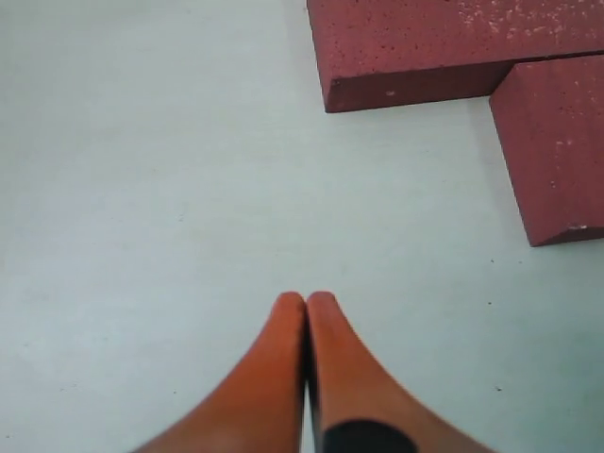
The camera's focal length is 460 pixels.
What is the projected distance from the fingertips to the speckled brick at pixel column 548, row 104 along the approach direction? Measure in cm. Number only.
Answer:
21.6
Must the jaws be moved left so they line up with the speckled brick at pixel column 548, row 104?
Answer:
Nope.
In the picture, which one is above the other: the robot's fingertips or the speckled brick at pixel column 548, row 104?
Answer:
The speckled brick at pixel column 548, row 104.
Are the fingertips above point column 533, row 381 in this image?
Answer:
Yep.
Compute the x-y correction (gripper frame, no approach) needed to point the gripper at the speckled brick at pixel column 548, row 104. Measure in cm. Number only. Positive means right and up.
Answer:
(16.4, 2.5)
